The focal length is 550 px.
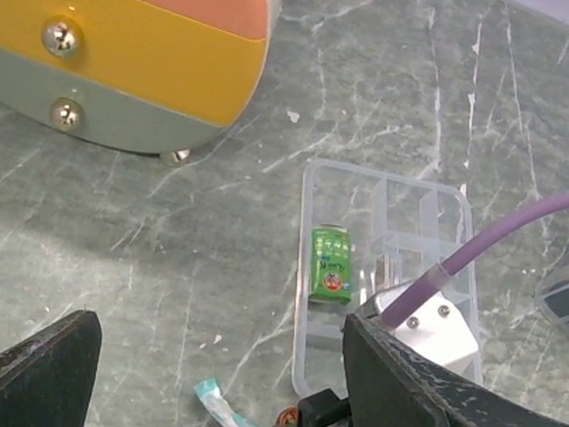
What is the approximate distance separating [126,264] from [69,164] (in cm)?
9.5

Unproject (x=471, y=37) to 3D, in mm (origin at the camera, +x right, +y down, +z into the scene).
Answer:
(206, -194, 646)

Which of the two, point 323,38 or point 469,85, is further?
point 469,85

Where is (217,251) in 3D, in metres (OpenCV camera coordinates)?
(-0.054, 0.031, 0.440)

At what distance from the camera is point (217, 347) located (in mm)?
406

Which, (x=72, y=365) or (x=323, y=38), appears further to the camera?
(x=323, y=38)

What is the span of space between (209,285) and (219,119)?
13.1 cm

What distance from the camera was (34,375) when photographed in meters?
0.099

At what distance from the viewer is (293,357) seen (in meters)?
0.419

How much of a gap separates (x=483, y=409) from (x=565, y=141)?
610 mm

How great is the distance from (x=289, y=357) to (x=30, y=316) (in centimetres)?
19.4

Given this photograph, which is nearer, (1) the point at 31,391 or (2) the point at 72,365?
(1) the point at 31,391

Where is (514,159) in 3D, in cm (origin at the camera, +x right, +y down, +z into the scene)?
(23.4, -5.3, 58.6)

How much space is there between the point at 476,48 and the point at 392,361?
60.3cm

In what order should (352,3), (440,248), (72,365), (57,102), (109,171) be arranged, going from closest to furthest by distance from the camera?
(72,365) < (57,102) < (109,171) < (440,248) < (352,3)

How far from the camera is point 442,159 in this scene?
556 mm

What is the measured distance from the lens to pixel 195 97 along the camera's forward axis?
1.163ft

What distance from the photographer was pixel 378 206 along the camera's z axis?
1.662ft

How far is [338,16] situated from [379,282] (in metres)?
0.291

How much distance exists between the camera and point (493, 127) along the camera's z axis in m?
0.597

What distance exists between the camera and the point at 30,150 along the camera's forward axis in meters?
0.426

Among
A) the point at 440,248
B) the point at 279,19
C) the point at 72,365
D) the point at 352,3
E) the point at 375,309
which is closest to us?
the point at 72,365

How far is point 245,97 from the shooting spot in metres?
0.351
